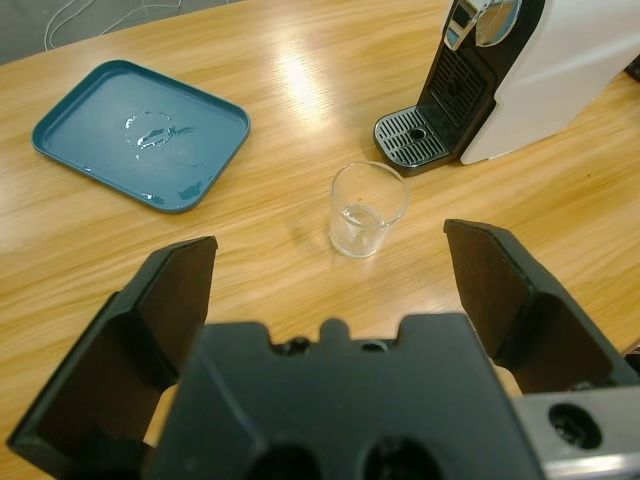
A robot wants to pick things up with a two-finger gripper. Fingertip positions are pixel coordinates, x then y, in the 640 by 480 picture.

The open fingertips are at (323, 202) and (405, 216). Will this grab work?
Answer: Yes

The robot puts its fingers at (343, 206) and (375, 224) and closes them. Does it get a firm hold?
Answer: No

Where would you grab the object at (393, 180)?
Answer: [[324, 188], [409, 217]]

